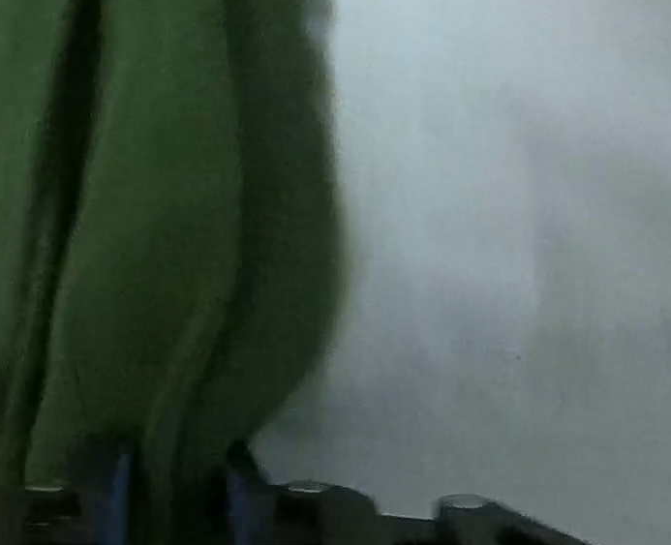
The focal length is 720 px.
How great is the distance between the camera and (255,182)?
162 millimetres

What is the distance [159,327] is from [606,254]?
0.094 m

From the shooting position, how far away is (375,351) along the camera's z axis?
0.501 feet

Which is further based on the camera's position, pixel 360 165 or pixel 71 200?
pixel 71 200

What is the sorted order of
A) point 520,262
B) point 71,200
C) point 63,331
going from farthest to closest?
point 71,200, point 63,331, point 520,262

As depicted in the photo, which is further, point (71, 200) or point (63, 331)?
point (71, 200)

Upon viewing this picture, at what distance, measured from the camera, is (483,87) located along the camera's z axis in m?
0.150

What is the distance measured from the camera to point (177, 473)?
0.449 feet

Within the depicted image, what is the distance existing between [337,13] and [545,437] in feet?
0.367

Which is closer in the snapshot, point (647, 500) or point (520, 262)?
point (647, 500)

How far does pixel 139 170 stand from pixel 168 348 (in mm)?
43

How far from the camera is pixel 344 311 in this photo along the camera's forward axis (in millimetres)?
159

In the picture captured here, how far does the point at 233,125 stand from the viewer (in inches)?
6.30

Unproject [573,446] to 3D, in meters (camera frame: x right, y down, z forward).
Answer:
(0.045, 0.031, 0.126)

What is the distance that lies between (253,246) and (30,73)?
0.354 feet

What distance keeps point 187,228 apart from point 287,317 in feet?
0.096

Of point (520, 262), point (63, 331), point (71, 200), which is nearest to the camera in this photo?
point (520, 262)

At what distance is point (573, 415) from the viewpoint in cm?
12.8

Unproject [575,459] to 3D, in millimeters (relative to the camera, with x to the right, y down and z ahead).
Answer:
(46, 34, 126)

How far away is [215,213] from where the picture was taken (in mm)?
155

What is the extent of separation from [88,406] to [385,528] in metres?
0.090

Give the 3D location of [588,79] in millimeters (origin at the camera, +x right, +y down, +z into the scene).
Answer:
(53, -38, 137)

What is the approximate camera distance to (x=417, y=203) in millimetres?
154
